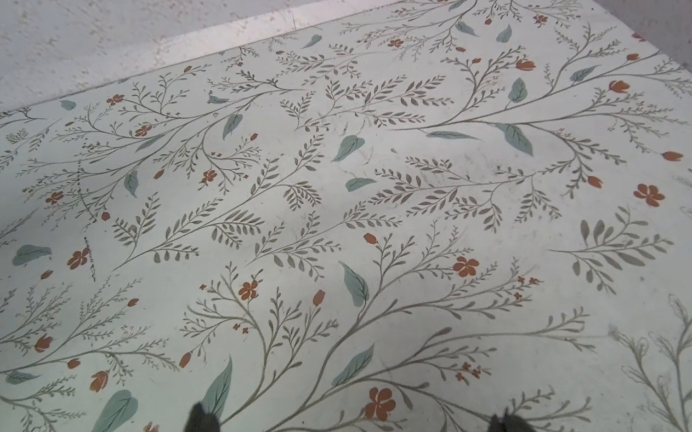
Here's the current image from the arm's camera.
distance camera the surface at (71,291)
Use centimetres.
26.6 centimetres
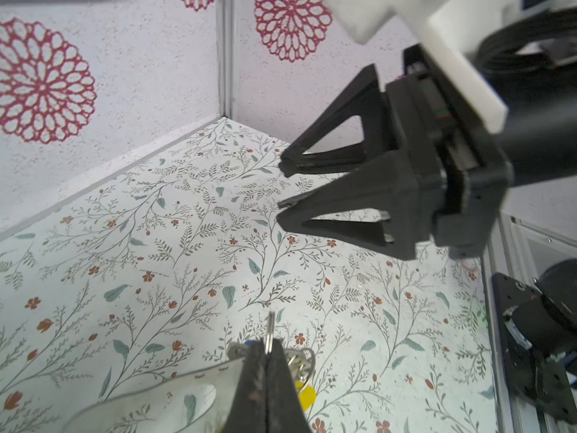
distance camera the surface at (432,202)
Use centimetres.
11.0 centimetres
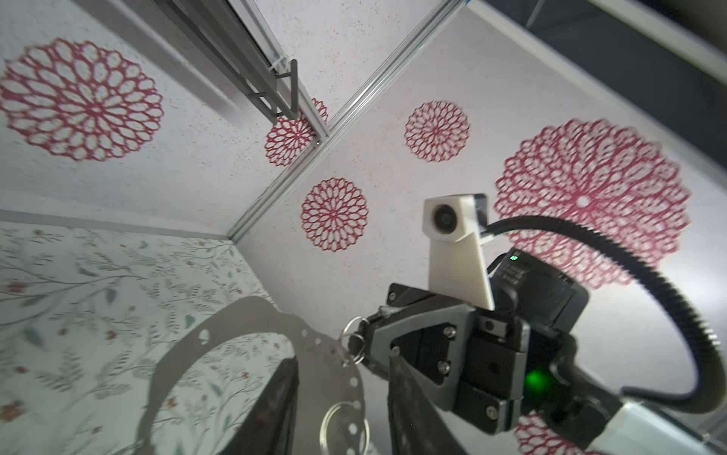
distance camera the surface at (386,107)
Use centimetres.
75.4 centimetres
